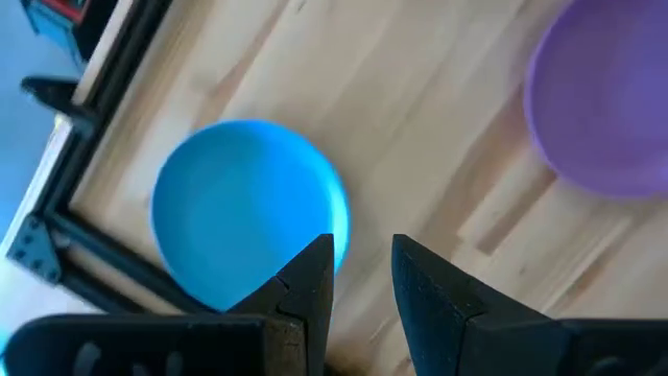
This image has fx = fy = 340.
Which way, left or right, should the purple plate near (597, 79) be dragged across the image to reach the blue plate near (248, 194)?
=> Left.
To reach the blue plate near (248, 194) in this image, which way should the purple plate near (597, 79) go vertically?
=> Down.
